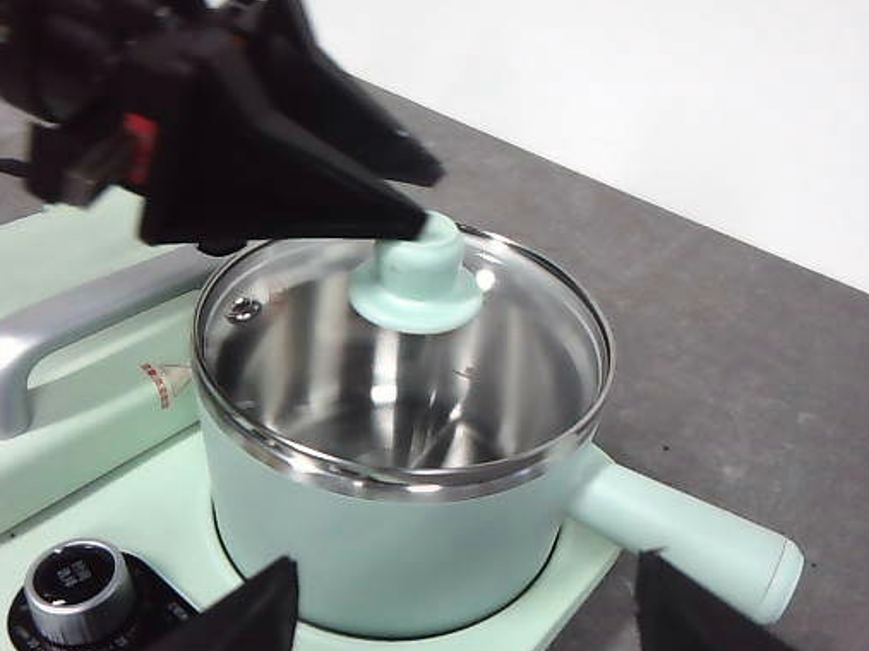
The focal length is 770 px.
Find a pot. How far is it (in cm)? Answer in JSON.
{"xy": [443, 504], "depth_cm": 24.5}
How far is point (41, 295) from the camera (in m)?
0.365
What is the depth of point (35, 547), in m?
0.303
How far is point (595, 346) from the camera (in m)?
0.302
